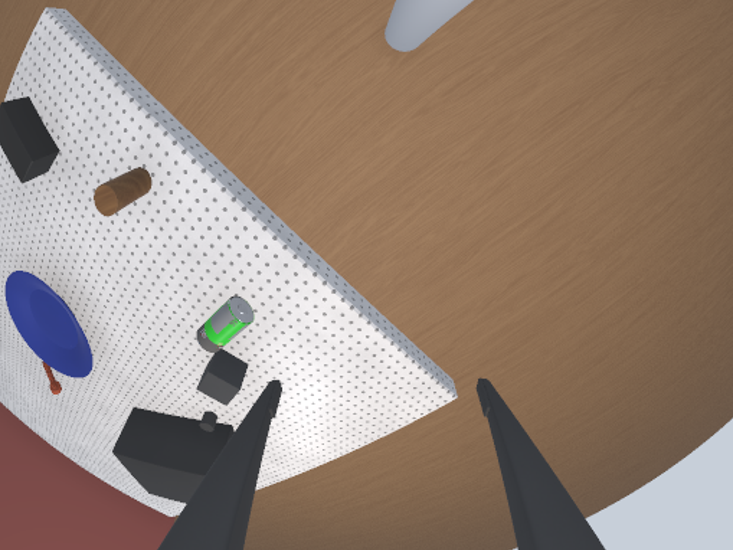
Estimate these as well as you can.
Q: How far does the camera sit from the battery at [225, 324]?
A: approximately 9.5in
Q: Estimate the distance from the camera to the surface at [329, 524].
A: approximately 79.9in
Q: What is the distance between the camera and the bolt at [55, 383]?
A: approximately 12.4in
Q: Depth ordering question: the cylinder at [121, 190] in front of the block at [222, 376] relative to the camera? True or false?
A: true
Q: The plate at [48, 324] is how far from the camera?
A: approximately 10.6in
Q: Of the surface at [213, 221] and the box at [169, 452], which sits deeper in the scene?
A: the box at [169, 452]
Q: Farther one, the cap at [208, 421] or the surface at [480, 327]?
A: the surface at [480, 327]
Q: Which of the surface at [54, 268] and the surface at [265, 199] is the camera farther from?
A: the surface at [265, 199]
